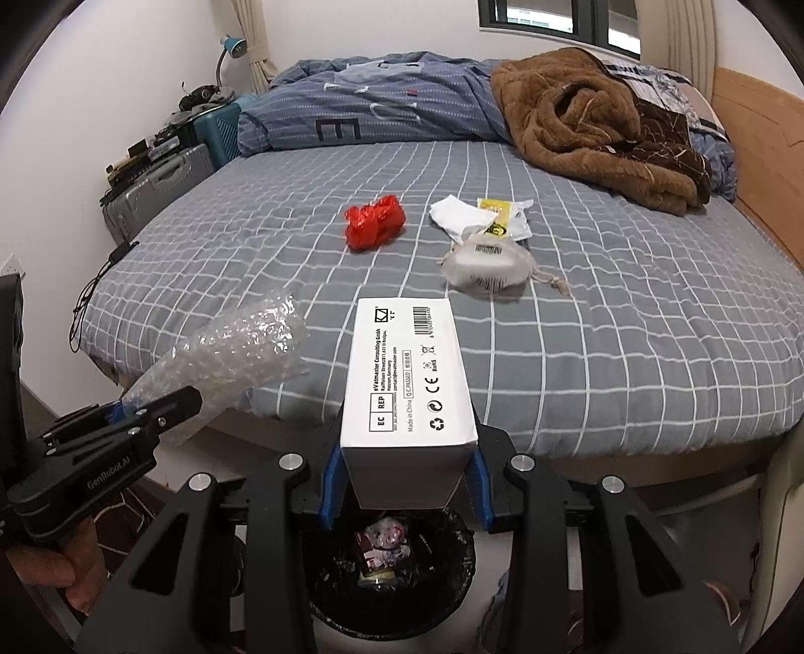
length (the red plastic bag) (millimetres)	87
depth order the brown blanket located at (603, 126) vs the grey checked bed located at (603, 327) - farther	brown blanket
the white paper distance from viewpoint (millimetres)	420
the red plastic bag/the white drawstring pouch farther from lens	red plastic bag
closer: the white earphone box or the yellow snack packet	white earphone box
